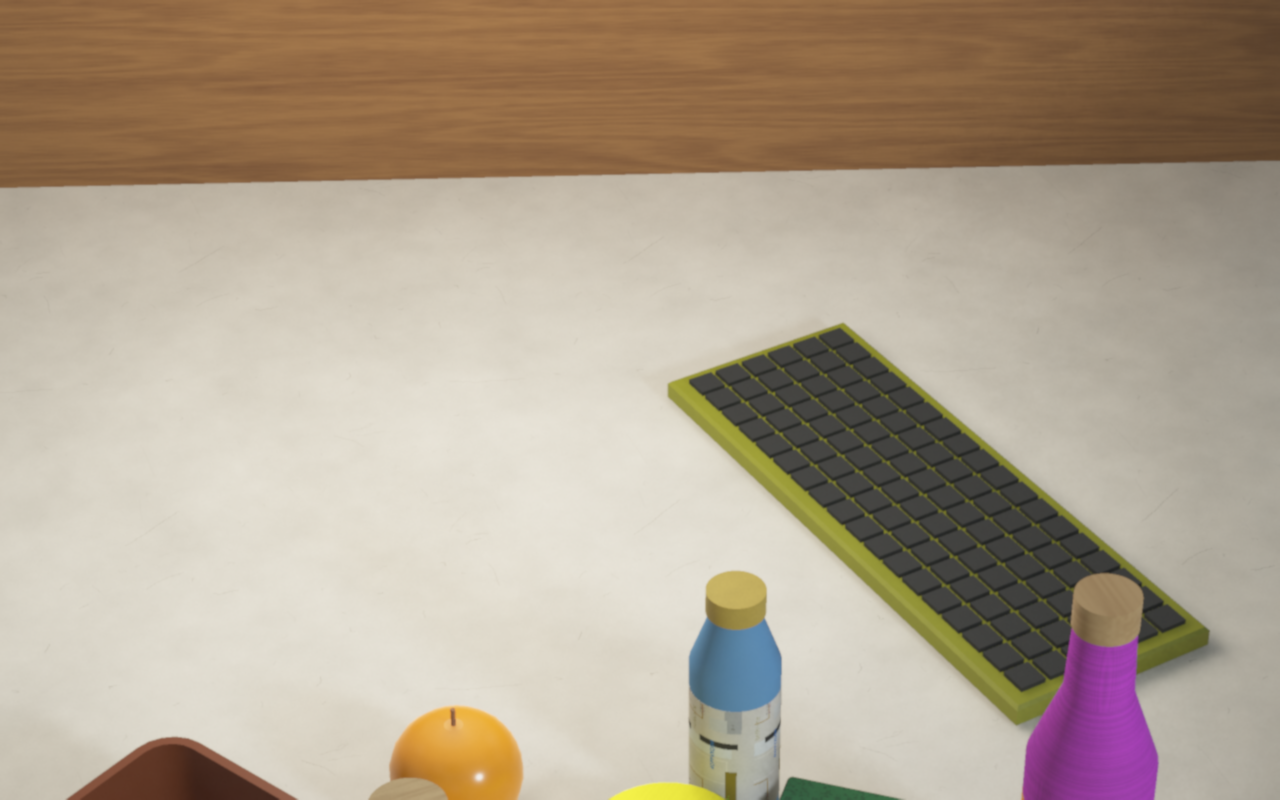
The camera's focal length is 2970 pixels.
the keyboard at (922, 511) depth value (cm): 170
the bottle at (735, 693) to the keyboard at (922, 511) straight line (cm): 29
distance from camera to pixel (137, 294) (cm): 193
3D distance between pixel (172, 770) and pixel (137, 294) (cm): 51
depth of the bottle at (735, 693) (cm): 145
